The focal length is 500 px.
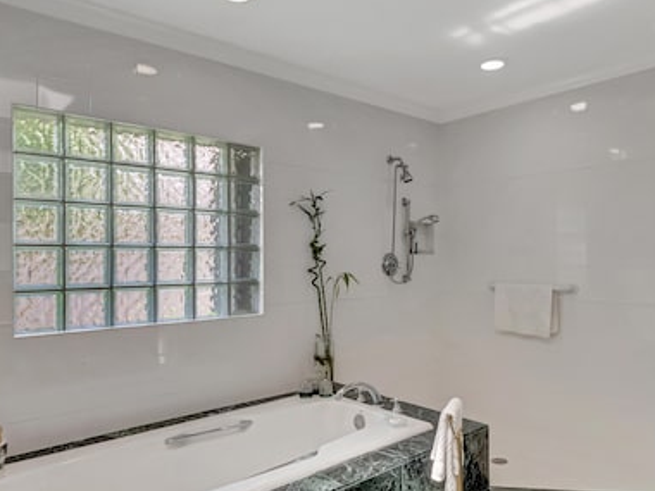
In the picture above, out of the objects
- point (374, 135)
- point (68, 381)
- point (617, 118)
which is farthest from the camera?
point (374, 135)

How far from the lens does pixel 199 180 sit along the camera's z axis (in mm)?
2646

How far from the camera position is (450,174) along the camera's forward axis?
12.0ft

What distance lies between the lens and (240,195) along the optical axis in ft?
9.16

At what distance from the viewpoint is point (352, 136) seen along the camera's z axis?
10.6 ft

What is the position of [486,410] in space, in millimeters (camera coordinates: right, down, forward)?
(1110, 1145, 3309)

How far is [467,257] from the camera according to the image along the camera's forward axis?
3.50 m

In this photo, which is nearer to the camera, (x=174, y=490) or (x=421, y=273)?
(x=174, y=490)

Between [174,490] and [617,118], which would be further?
[617,118]

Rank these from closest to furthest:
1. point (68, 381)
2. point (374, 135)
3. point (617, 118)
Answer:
point (68, 381)
point (617, 118)
point (374, 135)

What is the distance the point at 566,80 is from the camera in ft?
9.47

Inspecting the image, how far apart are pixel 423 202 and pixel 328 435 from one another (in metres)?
1.80

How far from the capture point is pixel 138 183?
245 centimetres

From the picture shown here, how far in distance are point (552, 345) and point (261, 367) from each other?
1.77m

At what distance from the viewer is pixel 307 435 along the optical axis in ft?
8.59

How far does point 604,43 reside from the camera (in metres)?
2.42

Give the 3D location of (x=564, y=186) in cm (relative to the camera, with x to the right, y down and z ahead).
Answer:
(145, -36, 294)

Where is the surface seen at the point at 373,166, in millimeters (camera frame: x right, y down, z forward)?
(317, -523, 3314)

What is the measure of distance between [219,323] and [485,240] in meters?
1.87

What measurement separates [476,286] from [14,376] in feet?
8.77

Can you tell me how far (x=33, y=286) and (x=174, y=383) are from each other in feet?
2.46

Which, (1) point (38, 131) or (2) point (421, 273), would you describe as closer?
(1) point (38, 131)

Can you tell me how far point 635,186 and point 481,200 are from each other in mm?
1007
